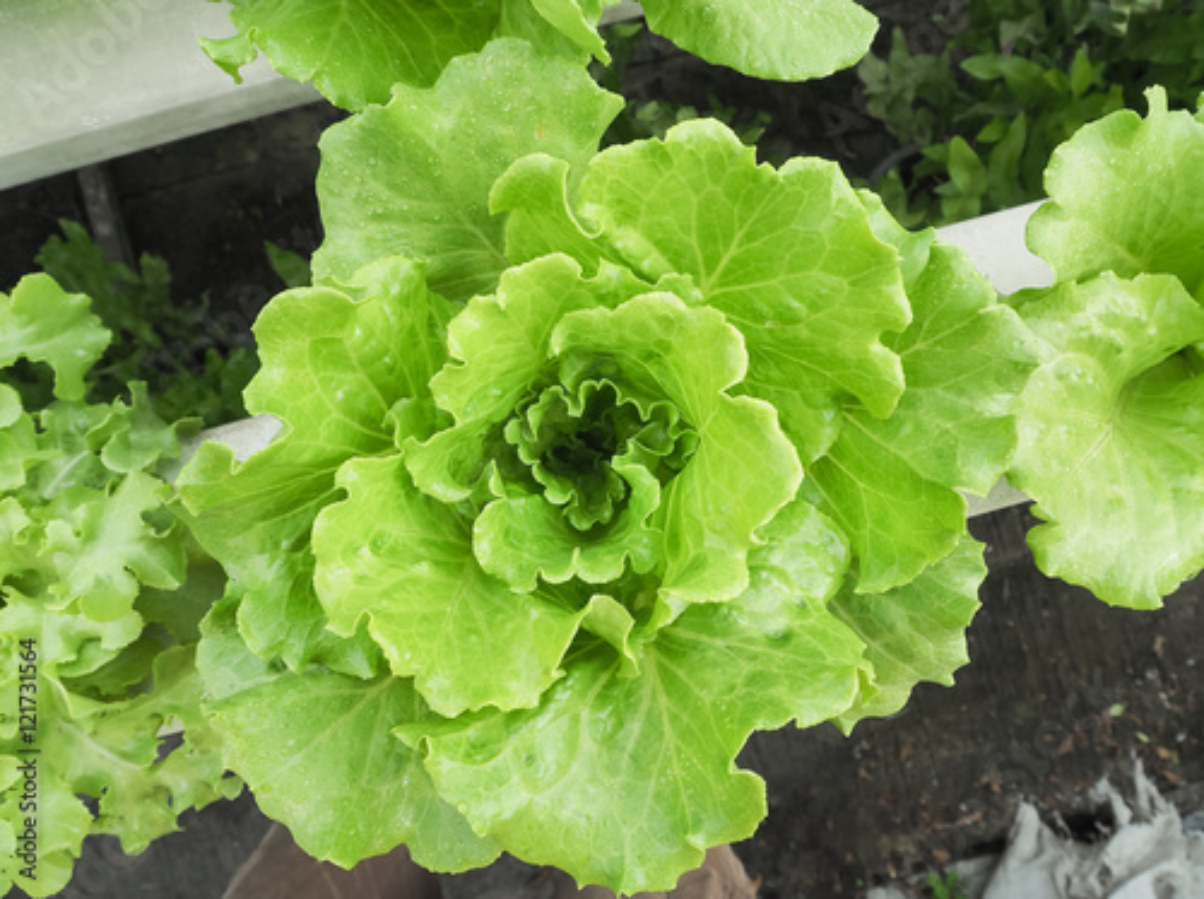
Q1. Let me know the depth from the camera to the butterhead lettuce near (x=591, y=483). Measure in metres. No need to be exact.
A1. Depth: 0.55m.

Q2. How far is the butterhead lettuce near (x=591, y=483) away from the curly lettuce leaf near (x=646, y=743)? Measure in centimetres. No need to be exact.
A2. Close to 8cm.

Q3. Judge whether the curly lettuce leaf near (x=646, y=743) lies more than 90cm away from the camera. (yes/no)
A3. no

